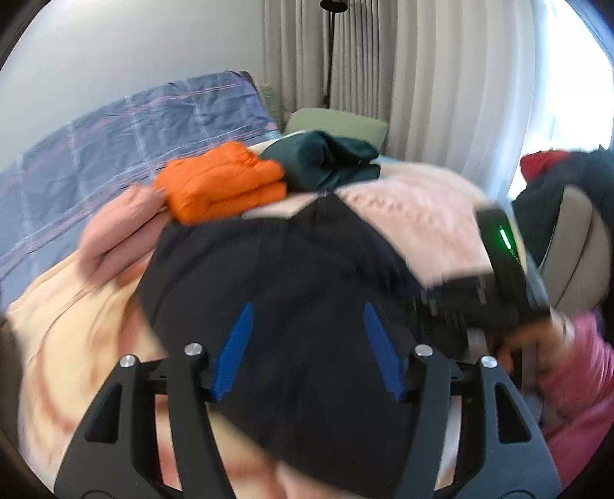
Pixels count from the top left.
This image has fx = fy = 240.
1. camera to the surface at (471, 239) distance pls
Report lengths in inches. Round it. Just the number.
13
2. Judging from the image, how far is the surface at (245, 137) from the surface at (415, 148), in inches? Round it. Just the number.
33
3. Report the depth value at the surface at (245, 137). Report lengths in inches. Round it. Just the number.
40
4. How far into the scene is the surface at (415, 148), counting from the camera, in inches? Round it. Just the number.
41
5. Pick the farther one: the surface at (246, 193) or the surface at (387, 294).
surface at (246, 193)
6. What is the distance between the surface at (246, 193) and the surface at (471, 239), measured point to point, in inches? Round it. Just the number.
16
